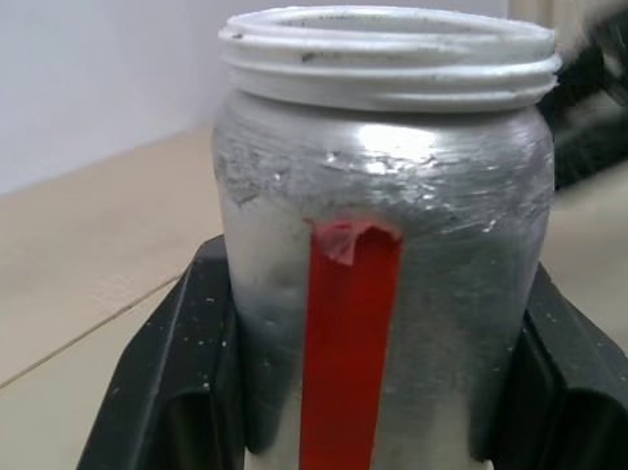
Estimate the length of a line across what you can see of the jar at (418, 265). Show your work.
Physical size ≈ 3.8 cm
Endpoints: (229, 258), (535, 270)
Size in pixels = √((535 − 229)² + (270 − 258)²) = 306 px
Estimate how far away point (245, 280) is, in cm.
6.5
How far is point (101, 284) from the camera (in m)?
0.378
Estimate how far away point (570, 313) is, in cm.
6.9
